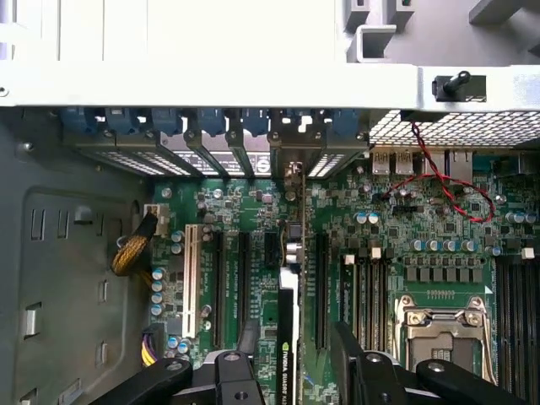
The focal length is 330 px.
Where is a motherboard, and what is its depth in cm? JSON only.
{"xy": [398, 266], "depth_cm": 26.4}
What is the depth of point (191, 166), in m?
0.23
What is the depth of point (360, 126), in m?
0.16
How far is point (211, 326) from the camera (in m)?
0.26
